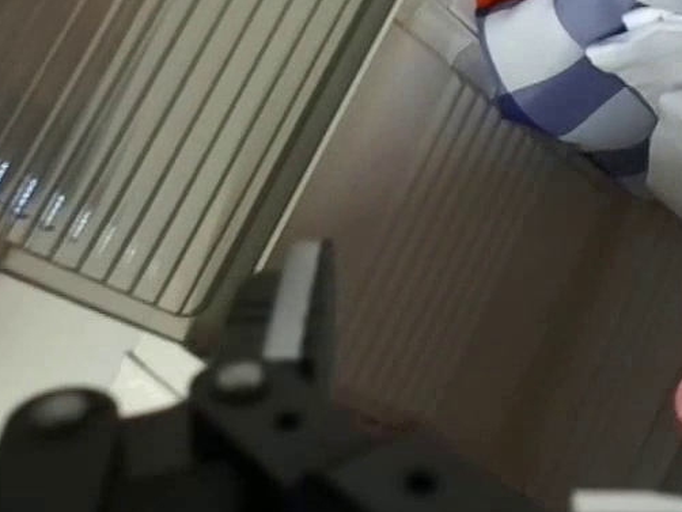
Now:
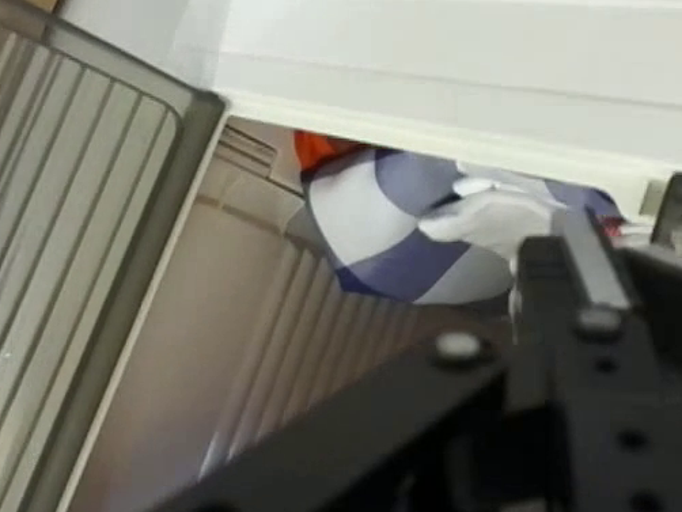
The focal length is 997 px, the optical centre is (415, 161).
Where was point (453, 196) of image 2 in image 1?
[621, 28]
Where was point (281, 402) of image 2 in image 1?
[432, 217]
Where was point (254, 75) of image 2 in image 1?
out of view
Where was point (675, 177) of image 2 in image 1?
out of view
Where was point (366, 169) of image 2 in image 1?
out of view
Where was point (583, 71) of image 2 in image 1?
out of view
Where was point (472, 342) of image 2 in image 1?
on the gripper
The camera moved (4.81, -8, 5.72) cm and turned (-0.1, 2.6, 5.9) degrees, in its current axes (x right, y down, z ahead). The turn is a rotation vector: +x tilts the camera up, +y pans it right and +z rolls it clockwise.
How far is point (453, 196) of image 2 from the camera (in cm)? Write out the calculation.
Same point in image 1: (621, 28)
Lens distortion: small
Without the rotation = (621, 28) rotated by (0.1, -2.6, -5.9) degrees = (560, 9)
Parallax in y = 9 − 196 = -187 px
Pixels from centre = 9 − 161 = -152 px
Depth = (focal length × move down − pixels from centre × move ahead) ÷ parallax = (997 × (-8) − (-152) × 5.72) ÷ (-187) = (-7976 − (-869.44)) ÷ (-187) = -7106.56 ÷ (-187) = 38.0 cm
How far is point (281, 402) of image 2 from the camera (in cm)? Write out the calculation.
Same point in image 1: (432, 217)
Lens distortion: small
Without the rotation = (432, 217) rotated by (0.1, -2.6, -5.9) degrees = (392, 216)
Parallax in y = 216 − 402 = -186 px
Pixels from centre = 216 − 161 = 55 px
Depth = (focal length × move down − pixels from centre × move ahead) ÷ parallax = (997 × (-8) − 55 × 5.72) ÷ (-186) = (-7976 − 314.6) ÷ (-186) = -8290.6 ÷ (-186) = 44.6 cm
